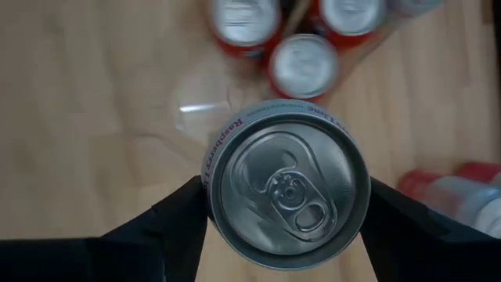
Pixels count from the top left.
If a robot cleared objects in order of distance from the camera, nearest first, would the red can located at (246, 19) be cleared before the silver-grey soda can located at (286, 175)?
No

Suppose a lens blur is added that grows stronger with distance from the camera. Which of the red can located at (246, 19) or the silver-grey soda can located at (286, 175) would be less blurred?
The silver-grey soda can

